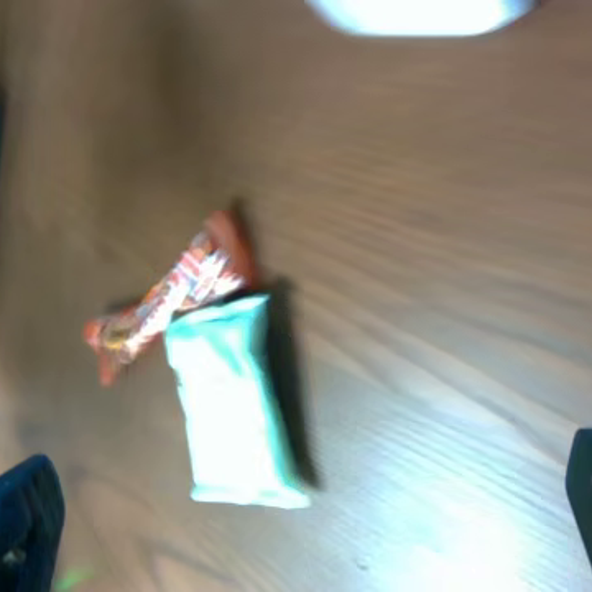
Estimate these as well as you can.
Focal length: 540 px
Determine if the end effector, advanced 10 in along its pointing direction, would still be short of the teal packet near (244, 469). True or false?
False

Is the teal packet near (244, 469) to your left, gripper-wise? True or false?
True

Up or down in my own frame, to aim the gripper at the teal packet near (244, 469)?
Down

